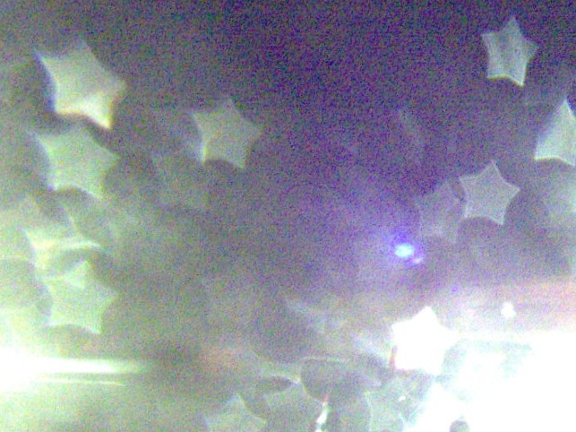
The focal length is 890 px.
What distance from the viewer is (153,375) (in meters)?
29.3

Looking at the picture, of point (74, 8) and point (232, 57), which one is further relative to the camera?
point (232, 57)

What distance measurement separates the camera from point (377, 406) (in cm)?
886

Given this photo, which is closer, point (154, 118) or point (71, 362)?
point (154, 118)

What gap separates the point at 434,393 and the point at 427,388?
0.42 feet

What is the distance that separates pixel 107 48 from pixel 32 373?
120 feet

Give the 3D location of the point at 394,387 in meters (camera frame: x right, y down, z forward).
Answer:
(1.10, 1.74, 9.28)

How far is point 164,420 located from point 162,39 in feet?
54.4

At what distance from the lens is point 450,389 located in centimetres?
921

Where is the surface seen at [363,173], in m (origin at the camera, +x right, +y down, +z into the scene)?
(0.19, -0.11, 2.31)

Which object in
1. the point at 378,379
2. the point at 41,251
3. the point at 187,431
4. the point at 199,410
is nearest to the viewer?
the point at 41,251

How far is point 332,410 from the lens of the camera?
9.44 meters

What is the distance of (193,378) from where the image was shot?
27.0 m

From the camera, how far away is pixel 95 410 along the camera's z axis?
20470 mm

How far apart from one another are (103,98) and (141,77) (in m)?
0.14

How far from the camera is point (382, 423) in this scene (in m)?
8.77

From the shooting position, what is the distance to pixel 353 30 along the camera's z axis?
132 cm

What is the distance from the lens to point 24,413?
20576 mm

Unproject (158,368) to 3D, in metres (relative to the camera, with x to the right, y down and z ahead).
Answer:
(-3.93, 4.67, 29.06)

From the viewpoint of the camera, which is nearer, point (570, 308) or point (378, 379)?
point (378, 379)

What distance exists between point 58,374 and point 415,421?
90.5ft

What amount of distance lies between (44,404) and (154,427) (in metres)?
8.34

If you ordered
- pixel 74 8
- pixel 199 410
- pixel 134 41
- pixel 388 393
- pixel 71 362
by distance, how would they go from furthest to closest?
pixel 71 362 → pixel 199 410 → pixel 388 393 → pixel 134 41 → pixel 74 8
